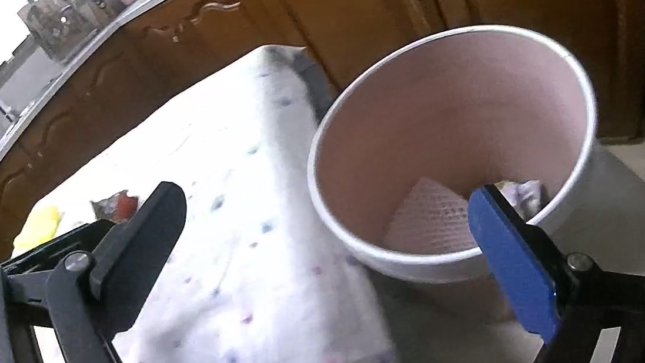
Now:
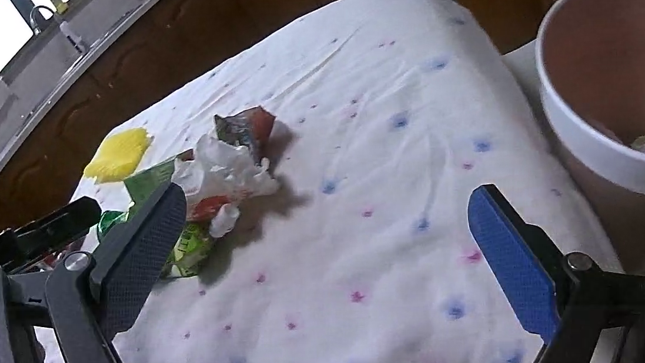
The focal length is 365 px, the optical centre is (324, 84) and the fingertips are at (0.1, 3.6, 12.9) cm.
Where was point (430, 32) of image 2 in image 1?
[254, 118]
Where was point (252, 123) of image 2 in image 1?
[120, 204]
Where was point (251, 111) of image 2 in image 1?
[119, 194]
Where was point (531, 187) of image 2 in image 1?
[296, 266]
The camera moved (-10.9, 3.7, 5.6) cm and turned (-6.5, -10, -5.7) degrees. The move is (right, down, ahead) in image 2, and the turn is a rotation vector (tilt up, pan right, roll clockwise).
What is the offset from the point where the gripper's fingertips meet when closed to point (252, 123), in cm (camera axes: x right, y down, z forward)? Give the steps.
Same point in image 1: (120, 204)
Lens distortion: too large to triangulate
Depth by eye ≈ 33.5 cm
Right of the camera = (x − centre x) × depth ÷ focal length = (252 − 324) × 33.5 ÷ 365 = -6.6 cm
Down from the camera = (y − centre y) × depth ÷ focal length = (123 − 84) × 33.5 ÷ 365 = 3.6 cm
From the fingertips = (right, down, depth) − fingertips = (-6.6, 3.6, 33.5) − (0.1, 3.6, 12.9) = (-6.7, 0.0, 20.6) cm
Between the fingers? no
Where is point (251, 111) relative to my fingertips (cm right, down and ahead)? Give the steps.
Same point in image 1: (119, 194)
Lens distortion: too large to triangulate
Depth by eye ≈ 34.8 cm
Right of the camera = (x − centre x) × depth ÷ focal length = (251 − 324) × 34.8 ÷ 365 = -7.0 cm
Down from the camera = (y − centre y) × depth ÷ focal length = (111 − 84) × 34.8 ÷ 365 = 2.6 cm
From the fingertips = (right, down, depth) − fingertips = (-7.0, 2.6, 34.8) − (0.1, 3.6, 12.9) = (-7.1, -1.0, 21.9) cm
Between the fingers? no
